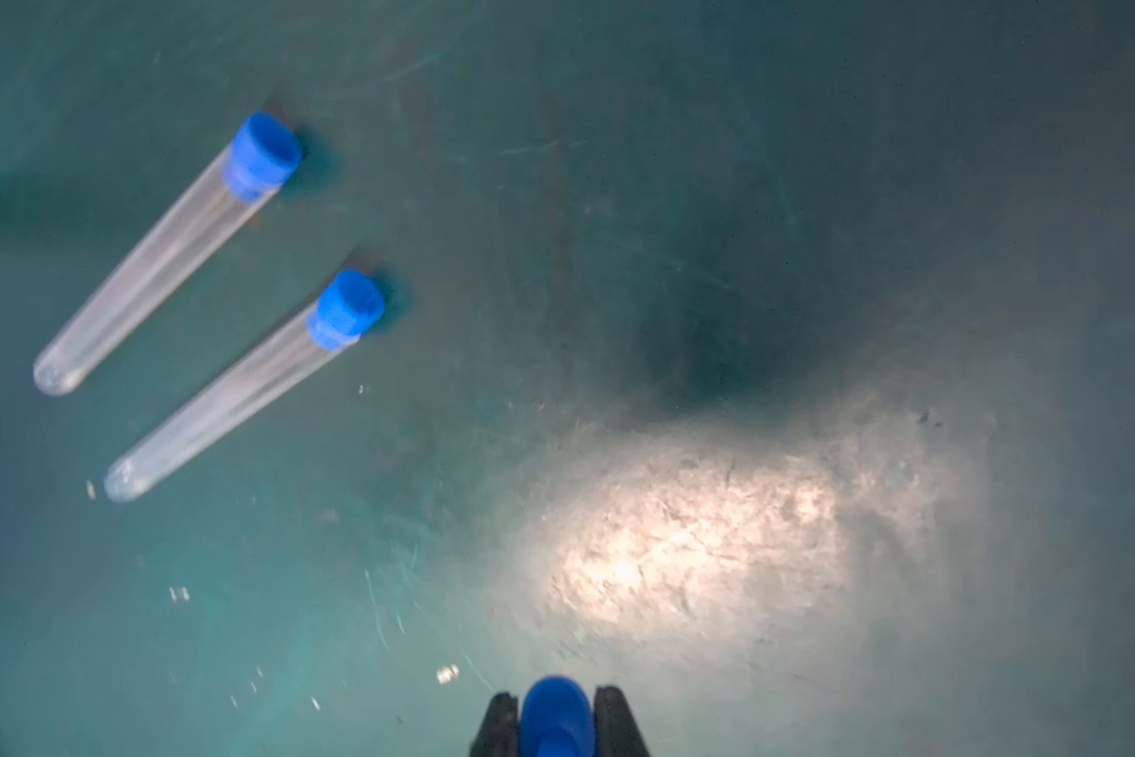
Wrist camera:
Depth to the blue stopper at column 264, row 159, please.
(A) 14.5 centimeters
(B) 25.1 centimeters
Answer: A
